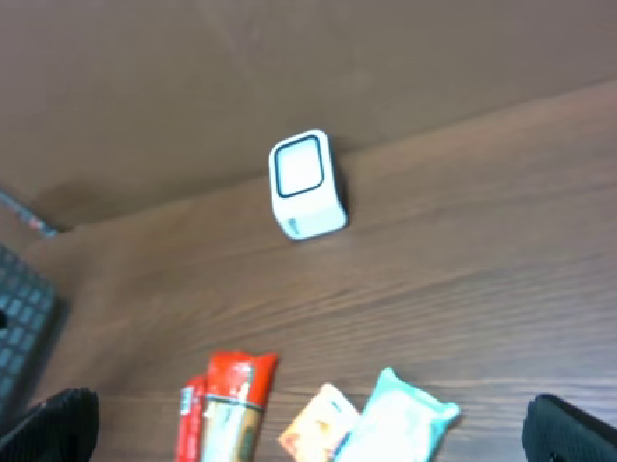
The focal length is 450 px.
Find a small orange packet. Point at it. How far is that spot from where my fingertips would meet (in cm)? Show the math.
Where the fingertips would meet: at (309, 415), depth ≈ 9.5 cm
Small orange packet: at (311, 438), depth ≈ 43.1 cm
Ahead = object depth - fingertip depth = 43.1 - 9.5 = 33.6 cm
Right of the fingertips ≈ 0.2 cm
Down from the fingertips ≈ 14.6 cm
Distance = √(ahead² + right² + down²) = √(33.6² + 0.2² + 14.6²) = 36.6 cm
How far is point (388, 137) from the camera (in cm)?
67.8
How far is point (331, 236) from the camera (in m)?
0.615
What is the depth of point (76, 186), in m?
0.907
